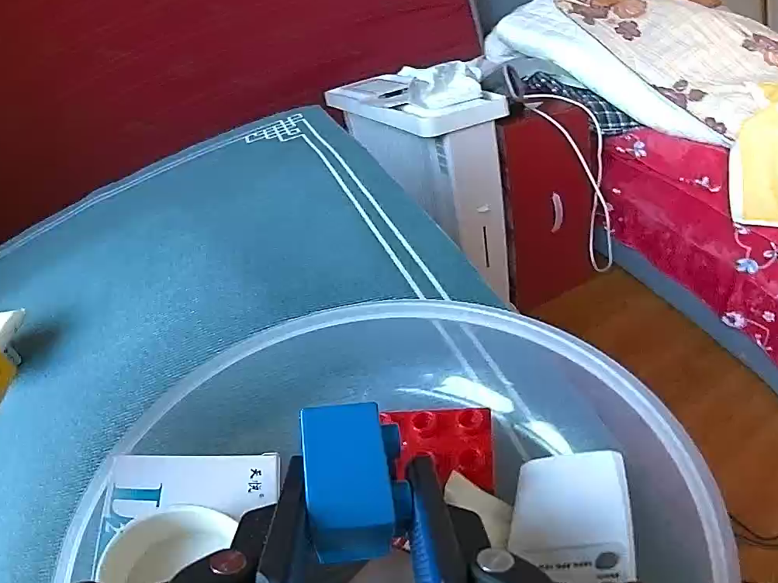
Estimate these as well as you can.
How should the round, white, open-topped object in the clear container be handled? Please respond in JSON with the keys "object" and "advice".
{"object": "round white open-topped object", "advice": "Grasp it gently by its rim or sides, keep it upright, and avoid knocking it against the neighbouring items."}
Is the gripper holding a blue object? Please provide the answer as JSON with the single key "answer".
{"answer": "yes"}
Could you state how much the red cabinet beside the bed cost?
The price of the red cabinet cannot be determined from the photo.
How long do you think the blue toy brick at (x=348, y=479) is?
It's 0.039 metres long.
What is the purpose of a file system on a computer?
A file system organises how data is stored, named and retrieved on a storage device.
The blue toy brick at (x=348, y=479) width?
Around 0.020 metres across.
